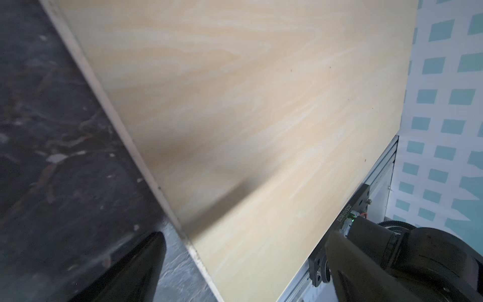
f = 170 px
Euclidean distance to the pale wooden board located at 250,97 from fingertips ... 3 inches
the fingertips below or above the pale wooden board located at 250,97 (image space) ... below
